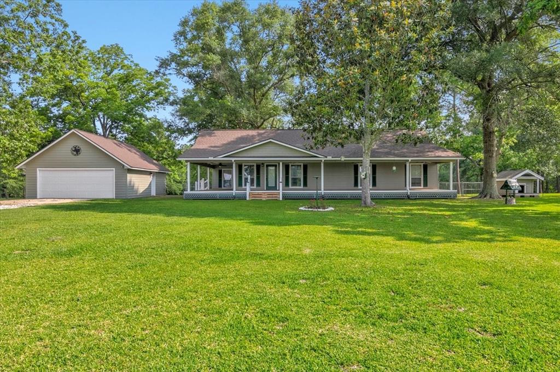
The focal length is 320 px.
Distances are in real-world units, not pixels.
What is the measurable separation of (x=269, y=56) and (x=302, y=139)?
11.4 meters

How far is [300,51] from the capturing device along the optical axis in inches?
623

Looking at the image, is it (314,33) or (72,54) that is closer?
(314,33)

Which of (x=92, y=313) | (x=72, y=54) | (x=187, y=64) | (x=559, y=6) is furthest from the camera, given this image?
(x=187, y=64)

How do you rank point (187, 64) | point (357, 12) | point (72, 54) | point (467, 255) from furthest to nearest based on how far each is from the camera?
point (187, 64)
point (72, 54)
point (357, 12)
point (467, 255)

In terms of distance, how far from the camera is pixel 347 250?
19.9 ft

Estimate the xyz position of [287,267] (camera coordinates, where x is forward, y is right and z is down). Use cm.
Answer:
(504, 12, 129)

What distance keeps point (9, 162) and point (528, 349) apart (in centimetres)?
3082

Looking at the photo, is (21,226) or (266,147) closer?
(21,226)

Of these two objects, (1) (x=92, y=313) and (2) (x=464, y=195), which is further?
(2) (x=464, y=195)

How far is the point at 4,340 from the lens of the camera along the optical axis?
10.1ft

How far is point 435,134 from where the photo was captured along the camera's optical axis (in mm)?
25594

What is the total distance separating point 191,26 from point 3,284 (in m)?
31.7

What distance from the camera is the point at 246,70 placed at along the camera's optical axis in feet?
96.0

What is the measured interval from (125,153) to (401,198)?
19958 mm

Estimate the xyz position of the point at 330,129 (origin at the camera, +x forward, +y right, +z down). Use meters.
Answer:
(15.29, 2.39, -2.72)

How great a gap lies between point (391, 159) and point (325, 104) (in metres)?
8.13

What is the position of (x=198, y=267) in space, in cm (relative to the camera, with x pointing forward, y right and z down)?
(510, -130, 130)

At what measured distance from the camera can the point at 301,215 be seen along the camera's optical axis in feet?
37.8

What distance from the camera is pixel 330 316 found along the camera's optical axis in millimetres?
3477

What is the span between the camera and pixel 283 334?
314 cm

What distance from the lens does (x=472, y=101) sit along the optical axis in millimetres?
19922

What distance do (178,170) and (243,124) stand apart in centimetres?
1294
